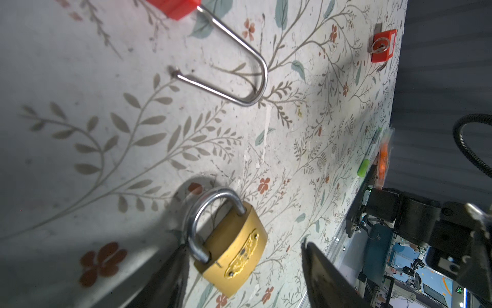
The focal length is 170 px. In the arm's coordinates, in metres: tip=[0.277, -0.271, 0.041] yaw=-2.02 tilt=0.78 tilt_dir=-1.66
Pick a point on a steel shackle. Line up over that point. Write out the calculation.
Steel shackle: at (200, 253)
Spot straight below the gripper: (228, 241)
Error right in the picture ≈ -0.017 m
Error up in the picture ≈ -0.001 m
Picture right, in the arm's axes = (cos(yaw), sin(yaw)) = (cos(-2.02), sin(-2.02)) = (-0.434, -0.901)
Picture up, in the arm's axes = (-sin(yaw), cos(yaw)) = (0.901, -0.434)
Move = error right * picture right + error up * picture up = -0.017 * (-0.434, -0.901) + (-0.001) * (0.901, -0.434) = (0.006, 0.016) m
Target = tip + move = (0.277, -0.271) + (0.006, 0.016) = (0.283, -0.255) m
Distance to move = sqrt(0.006^2 + 0.016^2) = 0.017 m
Lined up already (within 0.02 m)? 0.017 < 0.02, so yes
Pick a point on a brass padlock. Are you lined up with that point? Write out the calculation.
Brass padlock: at (228, 257)
Spot straight below the gripper: (228, 241)
Error right in the picture ≈ -0.003 m
Error up in the picture ≈ -0.008 m
Picture right, in the arm's axes = (cos(yaw), sin(yaw)) = (cos(-2.02), sin(-2.02)) = (-0.434, -0.901)
Picture up, in the arm's axes = (-sin(yaw), cos(yaw)) = (0.901, -0.434)
Move = error right * picture right + error up * picture up = -0.003 * (-0.434, -0.901) + (-0.008) * (0.901, -0.434) = (-0.006, 0.006) m
Target = tip + move = (0.277, -0.271) + (-0.006, 0.006) = (0.271, -0.265) m
Distance to move = sqrt((-0.006)^2 + 0.006^2) = 0.008 m
Lined up (within 0.02 m)? 0.008 < 0.02, so yes
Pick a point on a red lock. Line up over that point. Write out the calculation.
Red lock: at (385, 39)
Spot straight below the gripper: (228, 241)
Error right in the picture ≈ 0.290 m
Error up in the picture ≈ 0.171 m
Picture right, in the arm's axes = (cos(yaw), sin(yaw)) = (cos(-2.02), sin(-2.02)) = (-0.434, -0.901)
Picture up, in the arm's axes = (-sin(yaw), cos(yaw)) = (0.901, -0.434)
Move = error right * picture right + error up * picture up = 0.290 * (-0.434, -0.901) + 0.171 * (0.901, -0.434) = (0.028, -0.336) m
Target = tip + move = (0.277, -0.271) + (0.028, -0.336) = (0.305, -0.607) m
Distance to move = sqrt(0.028^2 + (-0.336)^2) = 0.337 m
Lined up already (within 0.02 m)? 0.337 >= 0.02, so no
